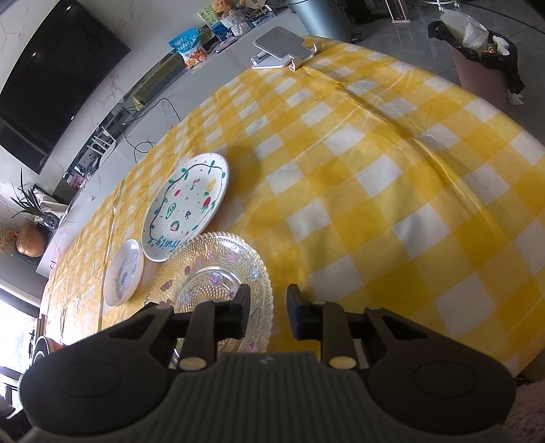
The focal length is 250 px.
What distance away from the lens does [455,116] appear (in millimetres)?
156

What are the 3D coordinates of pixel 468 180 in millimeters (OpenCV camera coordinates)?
(135, -33, 131)

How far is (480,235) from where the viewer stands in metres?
0.11

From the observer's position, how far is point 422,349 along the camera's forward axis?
0.184ft

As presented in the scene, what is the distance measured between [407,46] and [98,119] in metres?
1.95

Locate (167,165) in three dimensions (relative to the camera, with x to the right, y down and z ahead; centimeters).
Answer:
(-17.2, -11.0, 40.2)

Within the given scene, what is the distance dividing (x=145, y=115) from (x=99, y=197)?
2.276 feet

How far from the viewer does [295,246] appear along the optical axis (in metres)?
0.19

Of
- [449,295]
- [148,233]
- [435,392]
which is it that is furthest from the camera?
[148,233]

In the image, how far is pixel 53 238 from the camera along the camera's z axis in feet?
5.34

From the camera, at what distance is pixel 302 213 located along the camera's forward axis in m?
0.20

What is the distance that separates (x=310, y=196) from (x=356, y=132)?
0.07 metres

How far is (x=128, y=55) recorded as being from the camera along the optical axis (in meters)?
1.15

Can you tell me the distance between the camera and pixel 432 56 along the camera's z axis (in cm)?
74.9

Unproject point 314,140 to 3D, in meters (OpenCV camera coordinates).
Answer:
(0.045, -0.084, 0.231)

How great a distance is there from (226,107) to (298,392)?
42.3 centimetres

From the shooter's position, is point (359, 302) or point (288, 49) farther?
point (288, 49)

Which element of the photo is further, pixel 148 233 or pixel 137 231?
pixel 137 231

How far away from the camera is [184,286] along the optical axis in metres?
0.19

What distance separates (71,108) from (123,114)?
1.317 ft

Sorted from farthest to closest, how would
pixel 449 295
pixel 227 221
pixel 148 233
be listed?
pixel 148 233 → pixel 227 221 → pixel 449 295

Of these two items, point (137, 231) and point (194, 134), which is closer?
point (137, 231)

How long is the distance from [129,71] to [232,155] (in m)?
1.58
